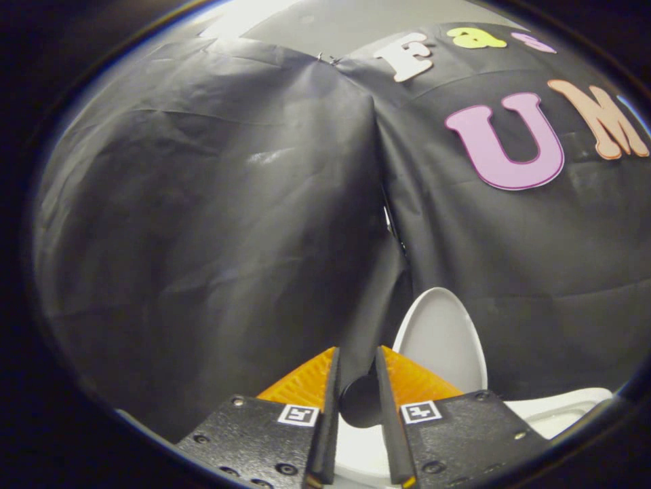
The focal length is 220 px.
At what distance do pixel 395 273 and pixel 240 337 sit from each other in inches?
14.25

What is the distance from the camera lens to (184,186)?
0.878 feet

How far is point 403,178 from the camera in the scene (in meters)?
0.51

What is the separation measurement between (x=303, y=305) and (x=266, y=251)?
4.31 inches

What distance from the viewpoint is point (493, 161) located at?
0.35 m

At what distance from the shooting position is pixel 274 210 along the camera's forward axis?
1.079ft

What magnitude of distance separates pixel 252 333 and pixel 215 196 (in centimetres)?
22.9

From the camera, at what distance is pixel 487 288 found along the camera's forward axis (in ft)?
1.24

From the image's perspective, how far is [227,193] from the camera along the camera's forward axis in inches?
11.81

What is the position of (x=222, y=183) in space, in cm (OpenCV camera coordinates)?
(-16.5, -10.7, 30.0)

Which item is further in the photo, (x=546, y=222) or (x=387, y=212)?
(x=387, y=212)

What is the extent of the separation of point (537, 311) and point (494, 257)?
0.19 m

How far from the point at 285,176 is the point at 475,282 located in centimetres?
46.8

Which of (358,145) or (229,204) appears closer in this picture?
(229,204)

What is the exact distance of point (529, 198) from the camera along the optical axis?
29.6cm

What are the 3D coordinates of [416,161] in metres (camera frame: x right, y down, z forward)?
(0.224, -0.246, 0.486)

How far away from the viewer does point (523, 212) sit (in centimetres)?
31.1

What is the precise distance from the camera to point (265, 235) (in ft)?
1.02

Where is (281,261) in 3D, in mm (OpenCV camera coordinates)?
(-65, 28, 318)

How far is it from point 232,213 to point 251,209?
3.0cm

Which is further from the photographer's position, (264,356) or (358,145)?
(358,145)
